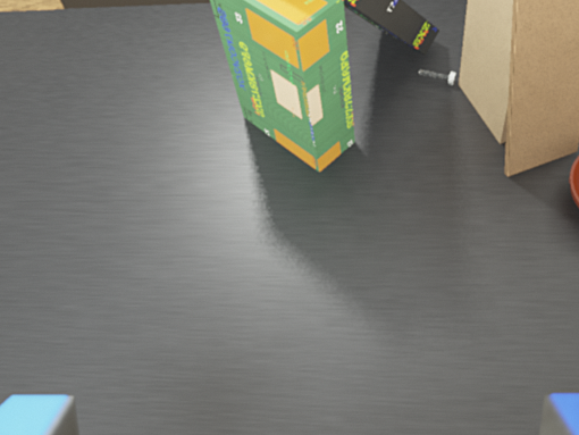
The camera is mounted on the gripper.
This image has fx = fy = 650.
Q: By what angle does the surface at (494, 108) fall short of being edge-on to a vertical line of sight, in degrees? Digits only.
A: 0
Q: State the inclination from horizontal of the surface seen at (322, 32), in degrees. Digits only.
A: 90
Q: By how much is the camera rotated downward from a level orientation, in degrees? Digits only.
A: 55
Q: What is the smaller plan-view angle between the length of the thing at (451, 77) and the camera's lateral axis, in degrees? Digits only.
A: 23
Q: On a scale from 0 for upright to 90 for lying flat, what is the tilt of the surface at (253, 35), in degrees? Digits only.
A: 0
